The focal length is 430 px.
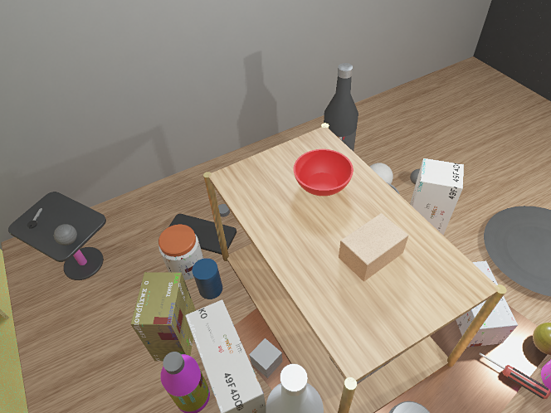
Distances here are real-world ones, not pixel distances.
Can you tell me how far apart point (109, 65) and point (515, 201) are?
95.2cm

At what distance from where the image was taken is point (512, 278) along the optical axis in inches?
34.58

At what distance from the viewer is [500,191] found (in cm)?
105.3

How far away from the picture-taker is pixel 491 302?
0.607 metres

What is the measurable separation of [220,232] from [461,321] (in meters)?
0.490

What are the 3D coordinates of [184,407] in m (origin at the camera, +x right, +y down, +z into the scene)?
(-0.152, 0.336, 0.716)

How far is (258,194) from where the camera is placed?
72.4cm

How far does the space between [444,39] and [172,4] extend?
85.8 cm

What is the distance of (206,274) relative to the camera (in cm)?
84.0

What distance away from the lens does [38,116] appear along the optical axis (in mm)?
865

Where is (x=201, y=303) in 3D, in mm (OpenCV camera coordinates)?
(-153, 201, 884)

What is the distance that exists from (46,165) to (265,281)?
54.4 cm

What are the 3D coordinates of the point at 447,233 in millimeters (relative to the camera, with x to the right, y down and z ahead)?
(385, 61, 978)

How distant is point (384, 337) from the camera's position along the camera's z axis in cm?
55.1

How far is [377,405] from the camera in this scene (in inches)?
28.83

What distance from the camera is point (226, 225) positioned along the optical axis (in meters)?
1.007

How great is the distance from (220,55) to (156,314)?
592 mm
